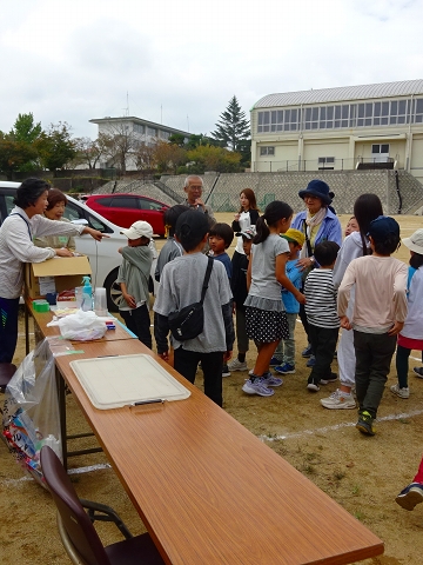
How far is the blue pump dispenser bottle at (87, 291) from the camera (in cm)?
368.2
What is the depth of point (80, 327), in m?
3.043
